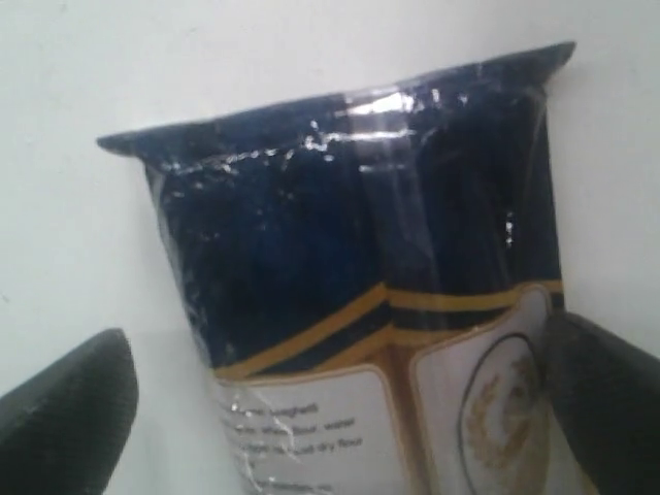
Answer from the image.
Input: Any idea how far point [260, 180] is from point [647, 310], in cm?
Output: 10 centimetres.
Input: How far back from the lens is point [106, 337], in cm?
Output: 11 centimetres.
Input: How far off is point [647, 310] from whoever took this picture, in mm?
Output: 129 millimetres.
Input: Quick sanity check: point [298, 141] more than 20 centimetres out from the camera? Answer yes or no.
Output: No.
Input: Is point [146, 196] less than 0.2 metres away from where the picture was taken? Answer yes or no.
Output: Yes.
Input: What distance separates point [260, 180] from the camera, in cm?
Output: 9 centimetres.
